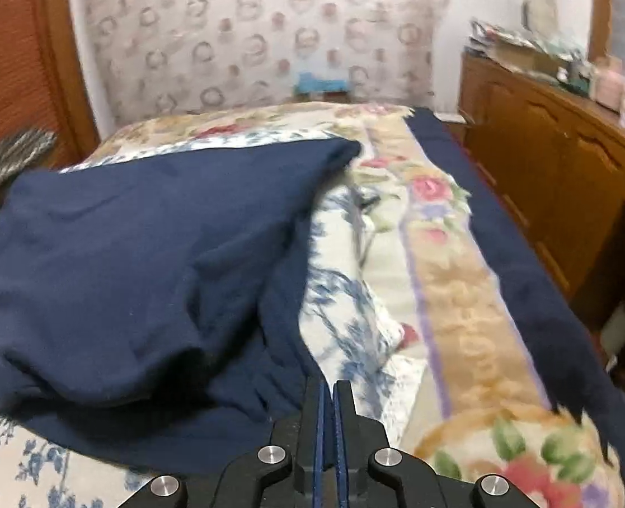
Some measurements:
the flowered blanket at (474, 319) camera depth:
494 millimeters.
more remote of the cluttered wooden cabinet at (558, 179) and the surface at (95, 452):
The cluttered wooden cabinet at (558, 179).
the surface at (427, 56) depth estimate:
1765 millimeters.
the surface at (89, 125) range from camera:
1911 millimeters.
deeper of the surface at (603, 324) and the surface at (581, 498):
The surface at (603, 324).
